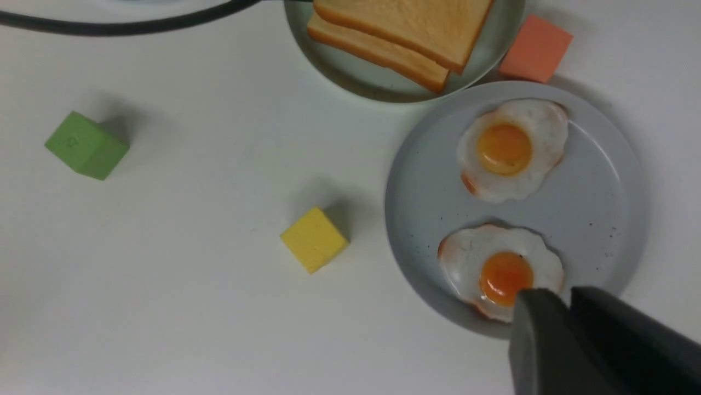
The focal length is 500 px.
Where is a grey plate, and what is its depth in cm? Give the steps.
Position in the image: (587, 214)
Opposite edges: (392, 250), (634, 156)
Apparent span = √((634 - 392)² + (250 - 156)²) = 260 px
True span ≈ 18.9 cm
Distance = focal length × true span / apparent span = 500 × 18.9 / 260 = 36.3 cm
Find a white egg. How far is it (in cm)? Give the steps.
Position in the image: (512, 141)
Opposite edges: (473, 194), (550, 101)
Apparent span = √((550 - 473)² + (194 - 101)²) = 121 px
True span ≈ 9.0 cm
Distance = focal length × true span / apparent span = 500 × 9.0 / 121 = 37.2 cm
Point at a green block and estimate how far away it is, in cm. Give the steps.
Position in the image: (84, 146)
Opposite edges: (70, 167), (101, 127)
Apparent span = √((101 - 70)² + (167 - 127)²) = 51 px
True span ≈ 3.6 cm
Distance = focal length × true span / apparent span = 500 × 3.6 / 51 = 35.3 cm
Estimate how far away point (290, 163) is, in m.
0.395
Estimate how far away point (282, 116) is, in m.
0.400
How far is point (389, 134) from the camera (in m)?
0.393
